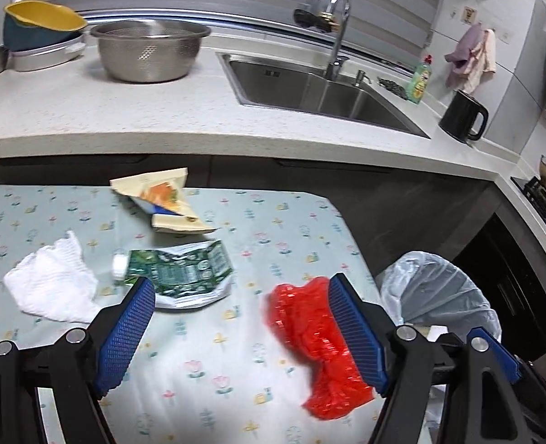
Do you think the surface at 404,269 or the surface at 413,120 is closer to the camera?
surface at 404,269
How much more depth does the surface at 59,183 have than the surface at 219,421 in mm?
153
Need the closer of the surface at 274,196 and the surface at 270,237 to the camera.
surface at 270,237
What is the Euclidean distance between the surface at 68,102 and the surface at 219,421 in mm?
541
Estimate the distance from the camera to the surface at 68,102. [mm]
372
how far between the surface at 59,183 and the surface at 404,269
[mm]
570
